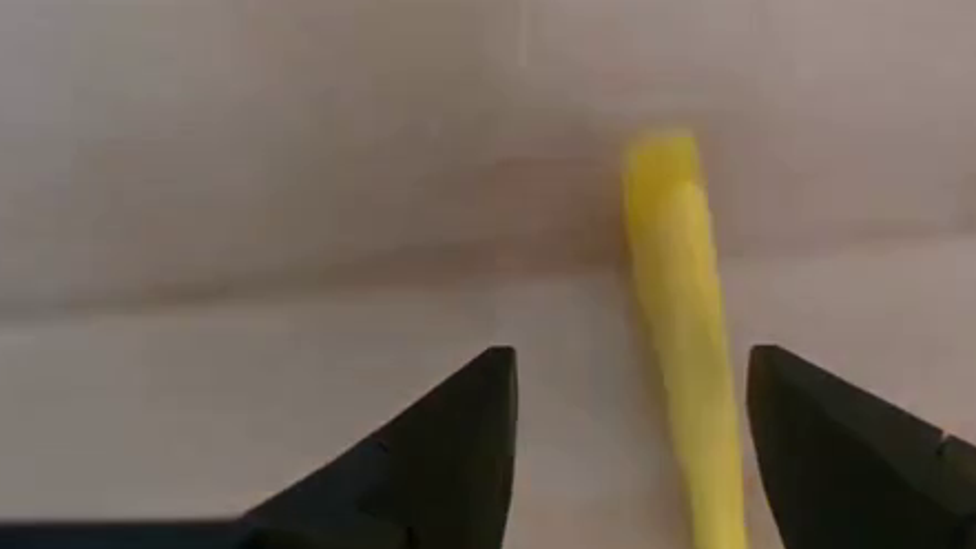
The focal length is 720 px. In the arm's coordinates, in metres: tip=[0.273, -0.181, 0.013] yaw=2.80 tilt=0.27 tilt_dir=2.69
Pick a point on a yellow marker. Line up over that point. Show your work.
Yellow marker: pixel (667, 206)
Spot straight below the gripper: (594, 317)
Gap right in the image ≈ 0.010 m
Gap up in the image ≈ 0.023 m
Image right, in the arm's axes = (cos(yaw), sin(yaw)) = (cos(2.80), sin(2.80)) = (-0.942, 0.335)
Image up, in the arm's axes = (-sin(yaw), cos(yaw)) = (-0.335, -0.942)
Move = gap right · image right + gap up · image up = 0.010 · (-0.942, 0.335) + 0.023 · (-0.335, -0.942) = (-0.017, -0.018) m
New position = tip + move = (0.273, -0.181) + (-0.017, -0.018) = (0.256, -0.199) m
Distance to move = √((-0.017)² + (-0.018)²) = 0.025 m
Lined up already (within 0.02 m)? 0.025 ≥ 0.02, so no
